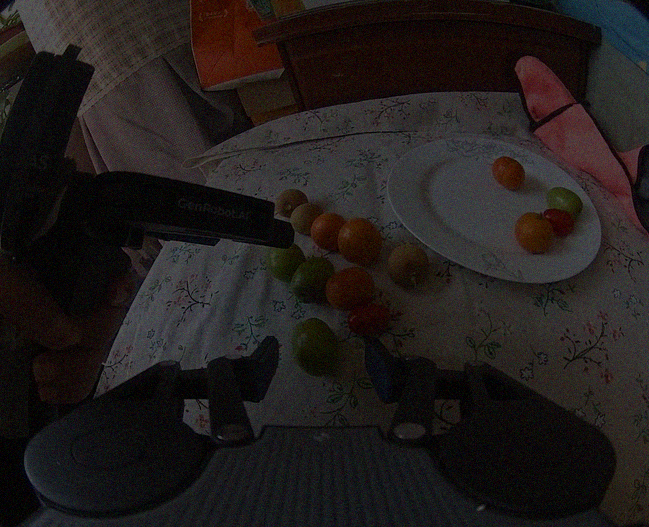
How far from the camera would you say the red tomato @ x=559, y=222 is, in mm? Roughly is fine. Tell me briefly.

About 183 millimetres from the camera.

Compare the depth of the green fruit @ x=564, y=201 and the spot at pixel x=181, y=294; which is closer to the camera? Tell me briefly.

Looks like the green fruit @ x=564, y=201.

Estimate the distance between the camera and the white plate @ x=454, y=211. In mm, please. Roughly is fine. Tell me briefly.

The camera is 234 millimetres from the white plate @ x=454, y=211.

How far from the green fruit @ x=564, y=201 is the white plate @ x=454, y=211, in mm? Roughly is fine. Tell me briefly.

approx 103 millimetres

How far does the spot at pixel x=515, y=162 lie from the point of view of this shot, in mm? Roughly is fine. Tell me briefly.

Roughly 223 millimetres.

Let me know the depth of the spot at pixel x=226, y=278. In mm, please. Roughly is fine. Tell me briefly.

That's 258 millimetres.

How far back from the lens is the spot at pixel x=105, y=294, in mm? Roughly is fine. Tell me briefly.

It's about 135 millimetres away.

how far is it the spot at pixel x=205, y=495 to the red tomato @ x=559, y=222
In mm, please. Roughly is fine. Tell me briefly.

Approximately 267 millimetres.

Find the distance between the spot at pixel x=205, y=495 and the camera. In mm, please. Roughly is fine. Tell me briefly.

Close to 38 millimetres.

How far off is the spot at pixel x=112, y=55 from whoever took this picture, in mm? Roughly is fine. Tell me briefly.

The depth is 339 millimetres.

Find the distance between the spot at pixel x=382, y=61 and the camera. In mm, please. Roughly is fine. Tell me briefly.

Its depth is about 324 millimetres.

